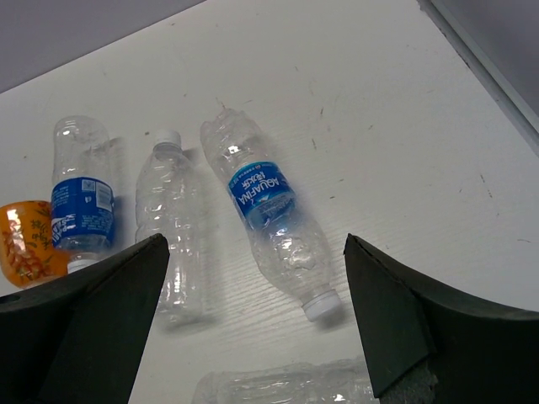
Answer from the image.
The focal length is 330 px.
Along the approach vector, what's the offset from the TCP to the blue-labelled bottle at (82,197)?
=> 15.0 cm or so.
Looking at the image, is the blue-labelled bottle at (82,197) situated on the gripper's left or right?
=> Left!
